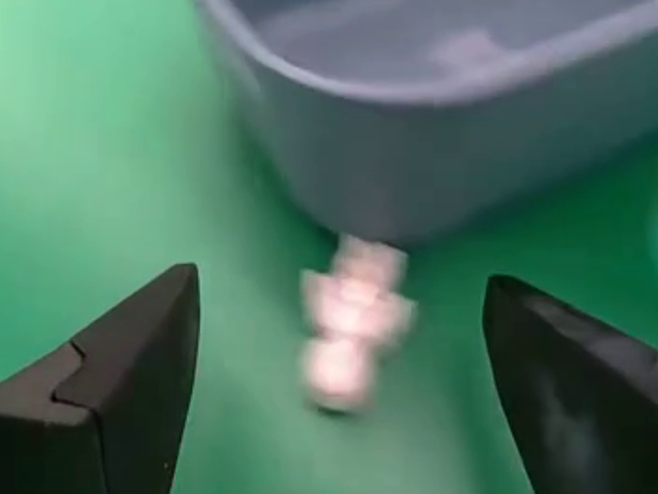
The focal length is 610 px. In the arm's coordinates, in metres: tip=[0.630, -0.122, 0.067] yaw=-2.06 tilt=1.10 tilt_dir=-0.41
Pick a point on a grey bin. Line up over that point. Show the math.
Grey bin: at (468, 10)
Spot straight below the gripper: (356, 350)
Error right in the picture ~ 0.042 m
Error up in the picture ~ 0.107 m
Picture right, in the arm's axes = (cos(yaw), sin(yaw)) = (cos(-2.06), sin(-2.06)) = (-0.470, -0.883)
Picture up, in the arm's axes = (-sin(yaw), cos(yaw)) = (0.883, -0.470)
Move = error right * picture right + error up * picture up = 0.042 * (-0.470, -0.883) + 0.107 * (0.883, -0.470) = (0.075, -0.087) m
New position = tip + move = (0.630, -0.122) + (0.075, -0.087) = (0.705, -0.209) m
Length of the move = sqrt(0.075**2 + (-0.087)**2) = 0.115 m
Already lined up (within 0.02 m)? 0.115 >= 0.02, so no
